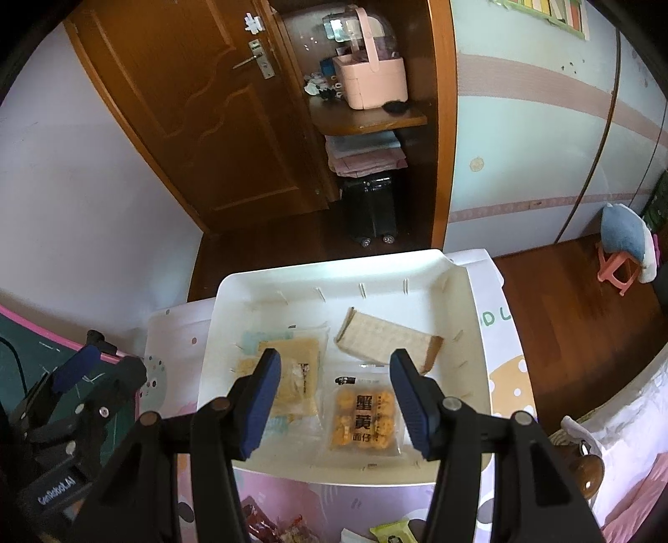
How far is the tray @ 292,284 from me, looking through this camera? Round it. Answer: 34 cm or so.
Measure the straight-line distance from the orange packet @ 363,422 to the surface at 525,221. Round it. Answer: It comes to 106 cm.
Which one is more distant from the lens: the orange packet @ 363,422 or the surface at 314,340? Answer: The surface at 314,340 is further.
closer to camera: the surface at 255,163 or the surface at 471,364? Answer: Looks like the surface at 471,364.
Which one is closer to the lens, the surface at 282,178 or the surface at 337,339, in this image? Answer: It looks like the surface at 337,339 is nearer.
